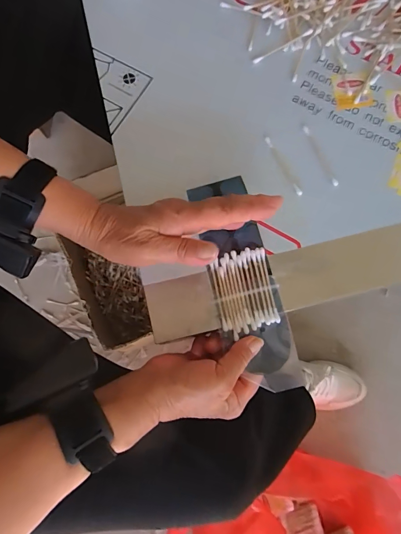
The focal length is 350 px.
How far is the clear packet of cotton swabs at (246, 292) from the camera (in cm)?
34.3
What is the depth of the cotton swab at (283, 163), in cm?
36.8
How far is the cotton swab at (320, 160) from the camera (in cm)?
36.7
